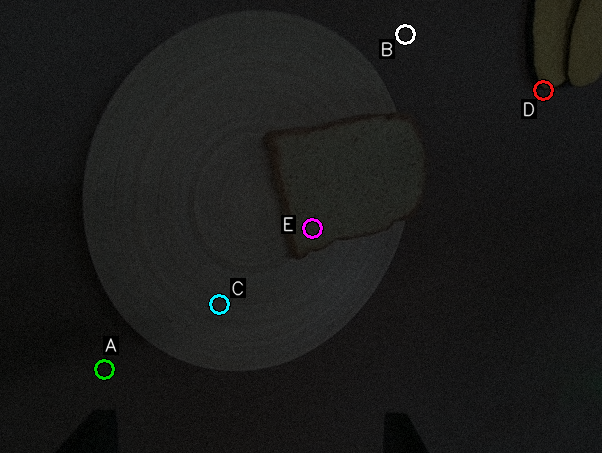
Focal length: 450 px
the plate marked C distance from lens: 39.3 centimeters
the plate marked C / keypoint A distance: 11.0 centimeters
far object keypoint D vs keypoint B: keypoint D
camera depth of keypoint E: 41.5 centimeters
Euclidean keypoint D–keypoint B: 24.7 centimeters
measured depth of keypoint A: 36.7 centimeters
